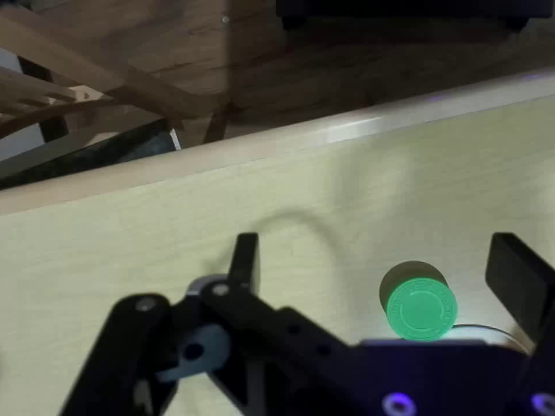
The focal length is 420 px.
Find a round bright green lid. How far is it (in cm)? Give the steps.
Pixel: (421, 302)
Opposite edges: (385, 309), (457, 309)
Span in pixels = 457 - 385 = 72 px
True span ≈ 6.8 cm
Distance from the camera = focal length · true span / span in pixels = 420 · 6.8 / 72 = 39.7 cm
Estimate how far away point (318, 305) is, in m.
0.451
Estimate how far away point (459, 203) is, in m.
0.420
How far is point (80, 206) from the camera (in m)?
0.463
